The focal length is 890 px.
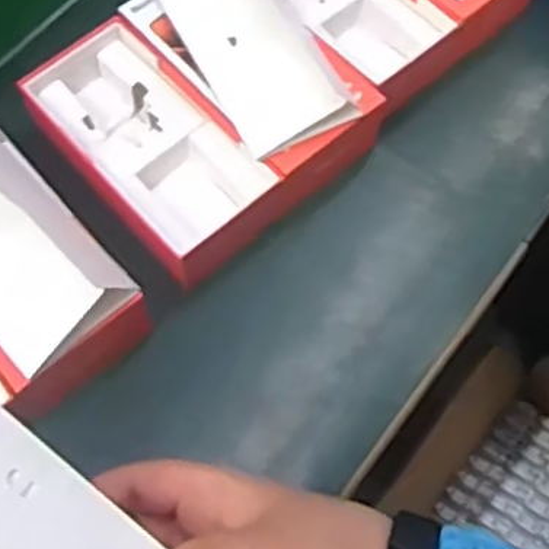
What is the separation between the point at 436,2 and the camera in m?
0.639

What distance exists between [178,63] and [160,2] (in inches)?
1.91

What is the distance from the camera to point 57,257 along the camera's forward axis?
490mm

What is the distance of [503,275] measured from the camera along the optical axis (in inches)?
23.97

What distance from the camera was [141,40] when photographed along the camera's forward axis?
0.615 meters

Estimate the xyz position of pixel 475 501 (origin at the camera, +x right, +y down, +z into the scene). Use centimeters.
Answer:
(23.8, 26.7, 109.9)

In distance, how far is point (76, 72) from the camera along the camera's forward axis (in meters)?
0.643

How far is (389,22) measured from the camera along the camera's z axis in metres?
0.657

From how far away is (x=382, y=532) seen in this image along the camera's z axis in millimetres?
427

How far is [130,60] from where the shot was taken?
2.030 feet

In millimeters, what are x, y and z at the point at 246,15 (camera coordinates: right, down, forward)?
(-19, -176, 589)

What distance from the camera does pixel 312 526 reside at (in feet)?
1.346

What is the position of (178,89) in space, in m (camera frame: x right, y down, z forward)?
(-0.067, -0.129, 0.606)
